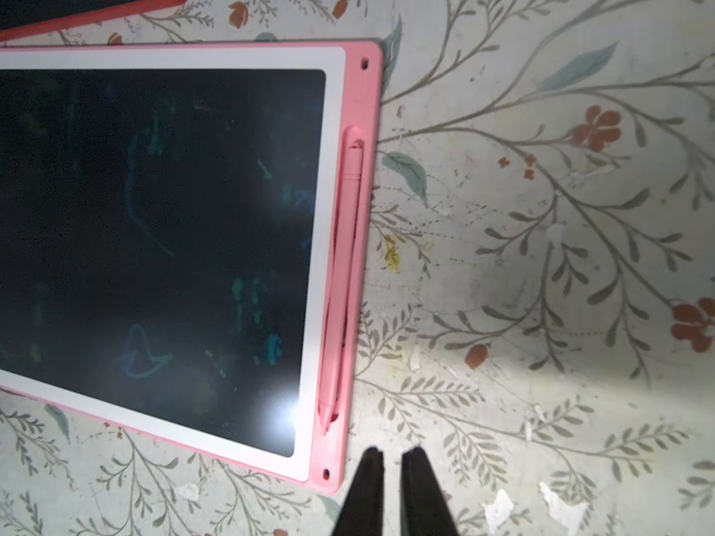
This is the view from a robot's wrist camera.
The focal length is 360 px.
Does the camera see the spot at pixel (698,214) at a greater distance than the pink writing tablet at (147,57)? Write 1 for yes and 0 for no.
0

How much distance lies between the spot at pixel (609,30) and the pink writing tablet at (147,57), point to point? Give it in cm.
approximately 21.0 cm

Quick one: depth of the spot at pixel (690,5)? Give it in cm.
approximately 10.9 cm

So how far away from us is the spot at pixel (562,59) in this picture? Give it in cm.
approximately 12.4 cm

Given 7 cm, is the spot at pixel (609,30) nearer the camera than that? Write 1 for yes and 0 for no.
0

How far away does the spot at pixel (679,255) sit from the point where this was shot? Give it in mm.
approximately 114 mm

